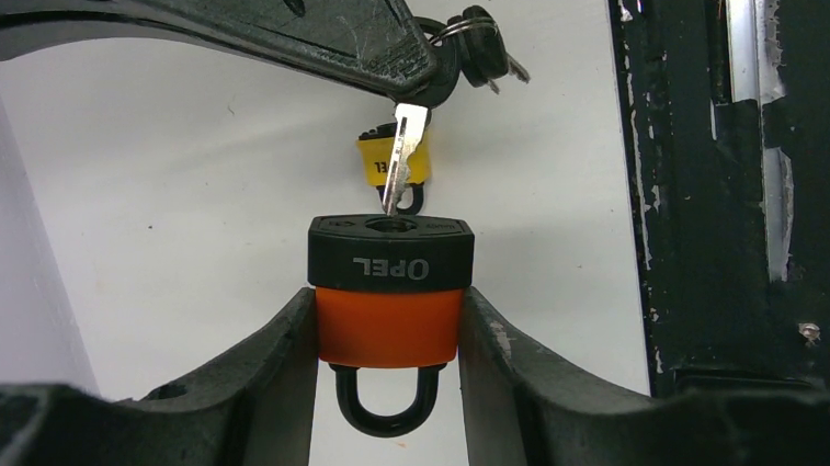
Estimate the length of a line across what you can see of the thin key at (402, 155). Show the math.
Actual size ≈ 3.4 cm
Edge pixels: (390, 215), (413, 104)
Apparent size = √((413 − 390)² + (215 − 104)²) = 113 px
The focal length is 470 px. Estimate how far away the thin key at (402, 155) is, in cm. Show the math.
Depth = focal length × actual size / apparent size = 470 × 3.4 / 113 = 14.1 cm
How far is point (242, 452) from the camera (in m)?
0.067
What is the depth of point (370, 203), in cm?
37.2
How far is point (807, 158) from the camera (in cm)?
23.6
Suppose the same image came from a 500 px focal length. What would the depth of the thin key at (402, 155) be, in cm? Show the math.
Depth = focal length × actual size / apparent size = 500 × 3.4 / 113 = 15.0 cm
